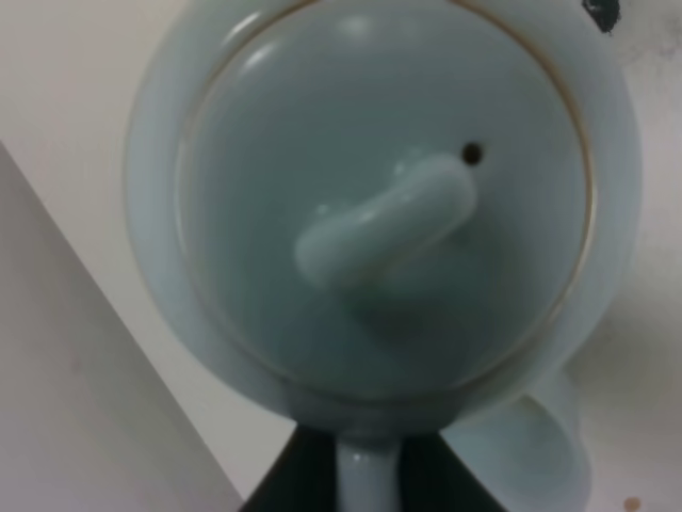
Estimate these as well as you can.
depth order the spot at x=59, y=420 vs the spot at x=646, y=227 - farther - the spot at x=59, y=420
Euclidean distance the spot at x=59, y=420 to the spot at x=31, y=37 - 189 millimetres
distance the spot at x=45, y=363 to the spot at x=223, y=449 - 104 millimetres
